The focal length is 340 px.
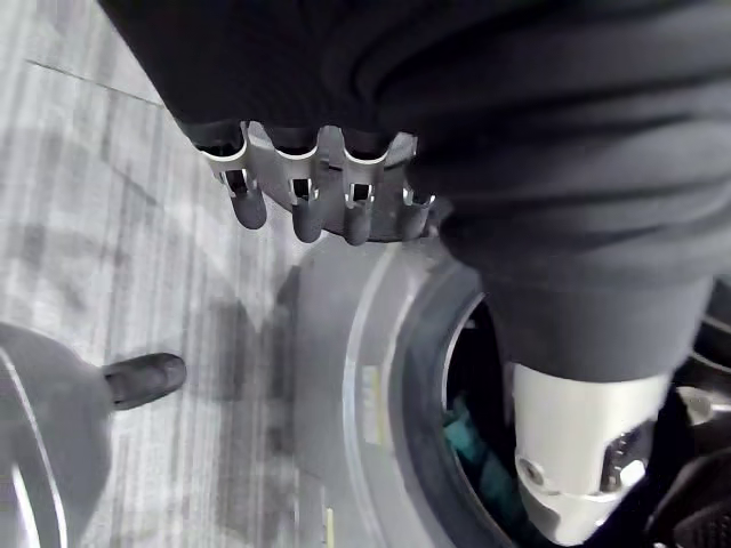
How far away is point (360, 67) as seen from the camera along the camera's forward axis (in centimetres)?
5.4

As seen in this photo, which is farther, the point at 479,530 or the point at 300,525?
the point at 300,525

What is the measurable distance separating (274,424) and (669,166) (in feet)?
2.112

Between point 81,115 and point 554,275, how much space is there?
2.390 feet

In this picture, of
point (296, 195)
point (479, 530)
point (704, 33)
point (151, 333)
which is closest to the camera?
point (704, 33)

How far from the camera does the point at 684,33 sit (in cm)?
3.4

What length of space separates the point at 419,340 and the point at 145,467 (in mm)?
431

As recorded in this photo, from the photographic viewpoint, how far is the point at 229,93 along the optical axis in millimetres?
69

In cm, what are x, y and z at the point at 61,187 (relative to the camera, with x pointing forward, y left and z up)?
(50.1, 45.3, 14.1)

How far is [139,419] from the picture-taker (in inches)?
19.57

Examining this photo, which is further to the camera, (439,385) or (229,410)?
(229,410)

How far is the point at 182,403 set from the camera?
1.735 feet

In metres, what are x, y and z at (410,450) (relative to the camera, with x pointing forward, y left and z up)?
(0.370, -0.039, -0.177)

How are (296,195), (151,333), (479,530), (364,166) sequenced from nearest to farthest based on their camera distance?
1. (364,166)
2. (296,195)
3. (479,530)
4. (151,333)

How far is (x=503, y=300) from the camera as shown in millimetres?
60

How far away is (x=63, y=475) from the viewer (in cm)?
13.3

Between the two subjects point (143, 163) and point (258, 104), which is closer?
point (258, 104)

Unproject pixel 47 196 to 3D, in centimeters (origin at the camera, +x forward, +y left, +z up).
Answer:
(49.0, 46.4, 12.6)

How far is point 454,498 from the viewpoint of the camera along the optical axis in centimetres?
34.2

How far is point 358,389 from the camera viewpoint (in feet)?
1.453

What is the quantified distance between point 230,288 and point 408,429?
39.7cm

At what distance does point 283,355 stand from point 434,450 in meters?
0.351

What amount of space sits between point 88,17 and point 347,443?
2.610ft
